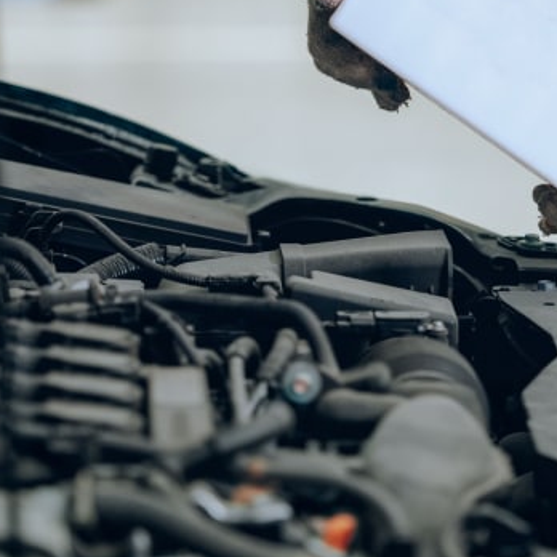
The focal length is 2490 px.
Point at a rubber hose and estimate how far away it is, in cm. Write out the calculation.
Pixel: (263, 309)
Edge pixels: (149, 293), (332, 344)
Size in pixels = √((332 - 149)² + (344 - 293)²) = 190 px
True size ≈ 12.8 cm
Depth = focal length × true size / size in pixels = 2490 × 12.8 / 190 = 167.7 cm
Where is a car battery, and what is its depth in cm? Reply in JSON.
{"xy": [551, 4], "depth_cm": 176.2}
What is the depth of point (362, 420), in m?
1.586
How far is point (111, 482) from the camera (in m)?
1.464
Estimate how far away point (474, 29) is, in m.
1.766
